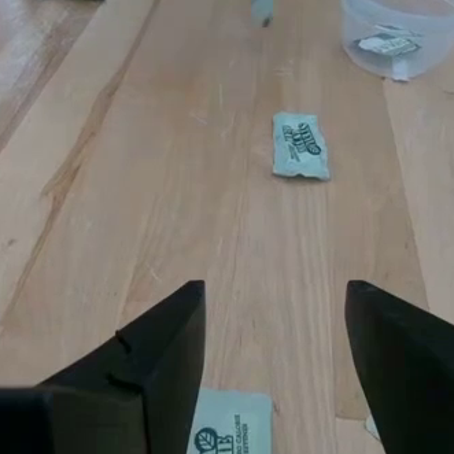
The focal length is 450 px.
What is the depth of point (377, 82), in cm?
33.8
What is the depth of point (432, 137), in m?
0.299
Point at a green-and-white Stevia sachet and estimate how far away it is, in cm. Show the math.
Pixel: (301, 144)
Endpoints: (275, 146), (325, 146)
Span in the image = 325 - 275 = 50 px
Physical span ≈ 3.2 cm
Distance from the camera = focal length * physical span / span in the image = 450 * 3.2 / 50 = 28.8 cm
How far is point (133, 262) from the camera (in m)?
0.217
